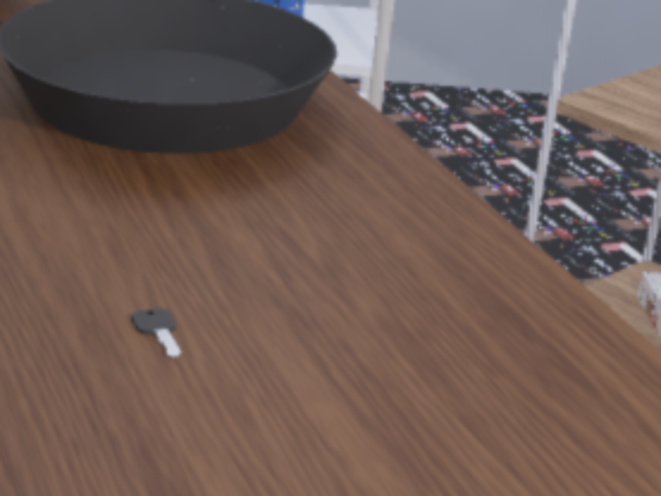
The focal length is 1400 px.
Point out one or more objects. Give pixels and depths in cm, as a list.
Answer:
- pan (170,60): 105.9 cm

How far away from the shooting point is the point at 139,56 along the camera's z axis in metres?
1.063

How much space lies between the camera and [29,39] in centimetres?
100.6

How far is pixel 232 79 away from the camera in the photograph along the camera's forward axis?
1.034 m

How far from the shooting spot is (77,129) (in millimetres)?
916

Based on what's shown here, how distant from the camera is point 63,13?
41.01 inches

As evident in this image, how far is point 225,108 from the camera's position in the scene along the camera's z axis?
2.918ft

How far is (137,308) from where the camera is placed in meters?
0.736
